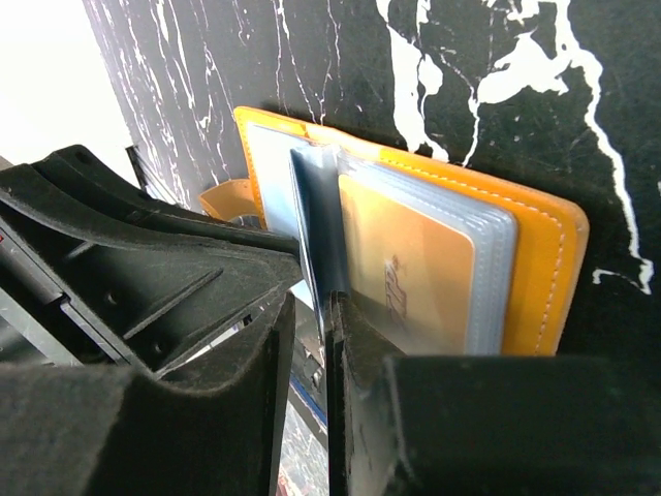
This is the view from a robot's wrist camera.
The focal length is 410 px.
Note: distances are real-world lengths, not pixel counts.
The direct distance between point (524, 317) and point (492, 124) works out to 0.044 metres.
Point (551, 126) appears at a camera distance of 0.077 metres.
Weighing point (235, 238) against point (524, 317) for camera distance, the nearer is point (524, 317).
